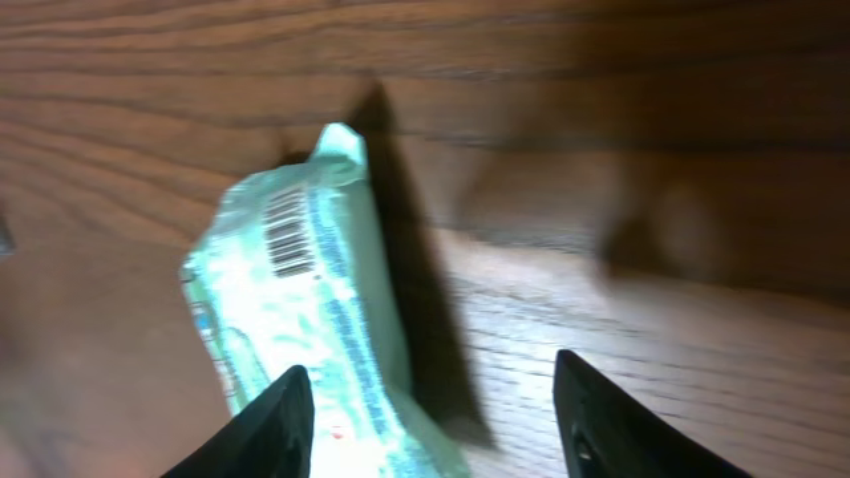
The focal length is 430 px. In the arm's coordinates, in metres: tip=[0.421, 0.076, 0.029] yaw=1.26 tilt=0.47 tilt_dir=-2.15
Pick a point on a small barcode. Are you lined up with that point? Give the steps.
Small barcode: at (284, 217)
Spot straight below the gripper: (479, 319)
Offset right in the picture ≈ -0.043 m
Offset up in the picture ≈ 0.033 m
Picture right, in the arm's axes = (cos(yaw), sin(yaw)) = (cos(1.26), sin(1.26)) = (0.306, 0.952)
Picture up, in the arm's axes = (-sin(yaw), cos(yaw)) = (-0.952, 0.306)
Move = offset right * picture right + offset up * picture up = -0.043 * (0.306, 0.952) + 0.033 * (-0.952, 0.306) = (-0.045, -0.031) m
New position = tip + move = (0.421, 0.076) + (-0.045, -0.031) = (0.376, 0.045) m
Distance to move = sqrt((-0.045)^2 + (-0.031)^2) = 0.055 m
Lined up (within 0.02 m)? 0.055 >= 0.02, so no
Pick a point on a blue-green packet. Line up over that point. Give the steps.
Blue-green packet: at (287, 280)
Spot straight below the gripper: (479, 319)
Offset right in the picture ≈ -0.041 m
Offset up in the picture ≈ 0.018 m
Picture right, in the arm's axes = (cos(yaw), sin(yaw)) = (cos(1.26), sin(1.26)) = (0.306, 0.952)
Picture up, in the arm's axes = (-sin(yaw), cos(yaw)) = (-0.952, 0.306)
Move = offset right * picture right + offset up * picture up = -0.041 * (0.306, 0.952) + 0.018 * (-0.952, 0.306) = (-0.030, -0.034) m
New position = tip + move = (0.421, 0.076) + (-0.030, -0.034) = (0.391, 0.042) m
Distance to move = sqrt((-0.030)^2 + (-0.034)^2) = 0.045 m
Lined up already (within 0.02 m)? 0.045 >= 0.02, so no
